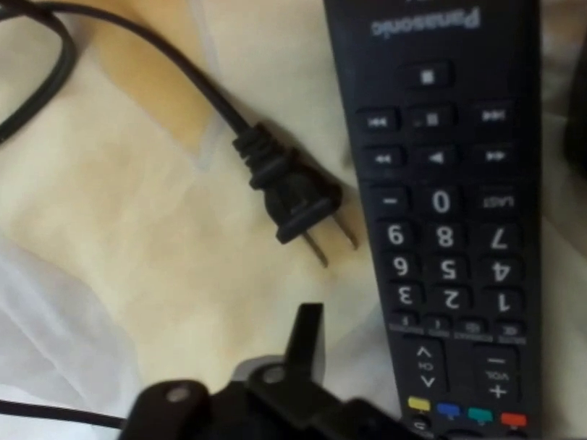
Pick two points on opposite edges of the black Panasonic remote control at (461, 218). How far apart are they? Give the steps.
Actual size ≈ 4.7 cm
Opposite edges: (366, 219), (539, 218)
Size in the image = √((539 − 366)² + (219 − 218)²) = 173 px
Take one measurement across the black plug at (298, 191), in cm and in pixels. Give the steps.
Actual size ≈ 2.2 cm
Opposite edges: (265, 208), (327, 177)
Size in the image = √((327 − 265)² + (208 − 177)²) = 69 px
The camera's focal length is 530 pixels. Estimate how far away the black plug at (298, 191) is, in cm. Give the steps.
Distance = focal length × actual size ÷ size in the image = 530 × 2.2 ÷ 69 = 16.9 cm
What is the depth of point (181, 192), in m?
0.180
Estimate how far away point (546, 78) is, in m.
0.146
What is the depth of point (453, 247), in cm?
14.6
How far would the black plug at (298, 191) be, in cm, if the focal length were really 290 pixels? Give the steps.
Distance = focal length × actual size ÷ size in the image = 290 × 2.2 ÷ 69 = 9.2 cm
